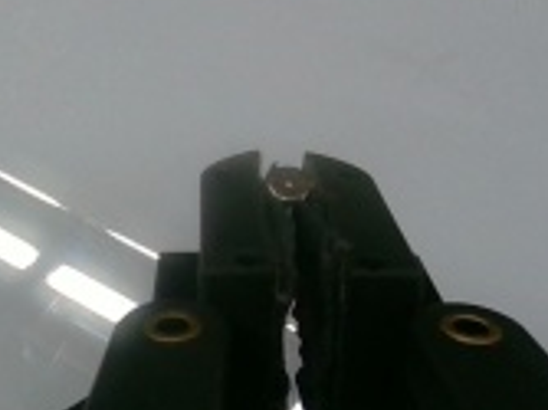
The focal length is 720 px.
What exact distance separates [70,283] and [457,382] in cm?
11.2

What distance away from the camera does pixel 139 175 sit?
0.591 ft

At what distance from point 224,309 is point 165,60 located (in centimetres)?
14.0

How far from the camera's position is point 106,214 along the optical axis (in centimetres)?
17.3

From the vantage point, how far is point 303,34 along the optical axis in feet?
0.707

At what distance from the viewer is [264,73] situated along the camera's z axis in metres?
0.204

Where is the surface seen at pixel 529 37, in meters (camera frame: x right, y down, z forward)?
(0.075, -0.050, 0.218)

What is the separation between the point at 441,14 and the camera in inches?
8.78

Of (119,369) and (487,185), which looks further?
(487,185)

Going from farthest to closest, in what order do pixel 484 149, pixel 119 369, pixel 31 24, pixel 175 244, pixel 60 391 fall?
pixel 31 24, pixel 484 149, pixel 175 244, pixel 60 391, pixel 119 369

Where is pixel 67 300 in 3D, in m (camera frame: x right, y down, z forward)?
(-0.047, 0.021, 0.158)

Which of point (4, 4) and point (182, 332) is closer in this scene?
point (182, 332)

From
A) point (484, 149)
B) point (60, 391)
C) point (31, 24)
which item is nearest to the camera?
point (60, 391)

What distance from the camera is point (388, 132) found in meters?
0.192

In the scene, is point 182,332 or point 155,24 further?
point 155,24

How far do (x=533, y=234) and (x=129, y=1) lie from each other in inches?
5.41

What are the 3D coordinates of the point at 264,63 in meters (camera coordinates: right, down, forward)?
(-0.003, -0.041, 0.207)

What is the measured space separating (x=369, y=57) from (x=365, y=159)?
0.130ft

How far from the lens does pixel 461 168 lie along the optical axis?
7.31 inches

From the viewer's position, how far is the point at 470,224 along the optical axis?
0.176 metres

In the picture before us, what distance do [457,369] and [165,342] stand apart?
28 millimetres

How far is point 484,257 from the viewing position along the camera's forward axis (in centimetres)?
17.0
